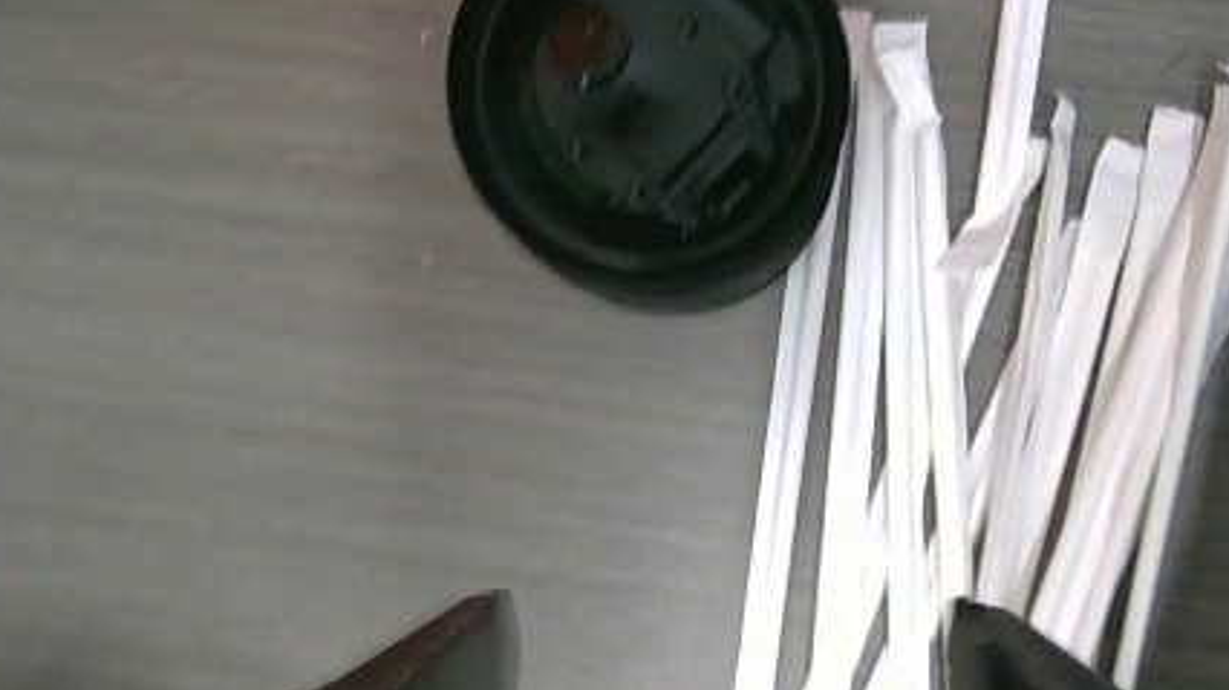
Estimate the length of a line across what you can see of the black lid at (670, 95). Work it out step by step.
Physical size ≈ 9.0 cm
Edge pixels: (451, 41), (840, 138)
Apparent size = √((840 - 451)² + (138 - 41)²) = 401 px
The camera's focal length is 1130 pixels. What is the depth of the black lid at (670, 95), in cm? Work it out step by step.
Distance = focal length × physical size / apparent size = 1130 × 9.0 / 401 = 25.4 cm
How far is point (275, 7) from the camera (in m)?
0.33
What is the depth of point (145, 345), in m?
0.35
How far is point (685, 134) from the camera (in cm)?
27.2
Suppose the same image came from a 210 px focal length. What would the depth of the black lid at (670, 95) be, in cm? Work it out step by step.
Distance = focal length × physical size / apparent size = 210 × 9.0 / 401 = 4.7 cm
